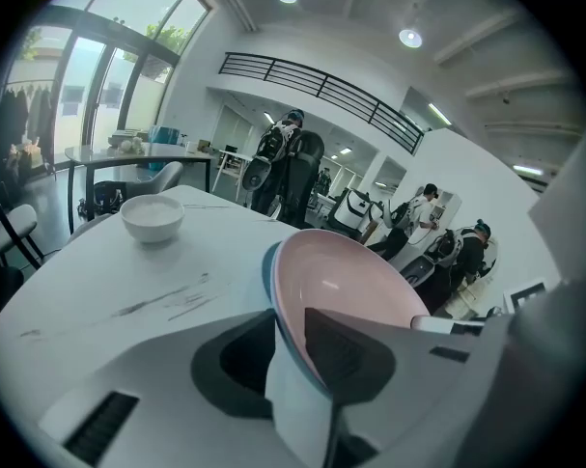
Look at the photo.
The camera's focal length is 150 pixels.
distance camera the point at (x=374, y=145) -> ~3.170 meters
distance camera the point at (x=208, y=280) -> ~0.176 meters
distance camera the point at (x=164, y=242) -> ~0.184 meters
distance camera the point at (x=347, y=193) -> ~3.279 meters
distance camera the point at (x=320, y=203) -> ~4.154 meters
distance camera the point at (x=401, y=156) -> ~3.162 meters
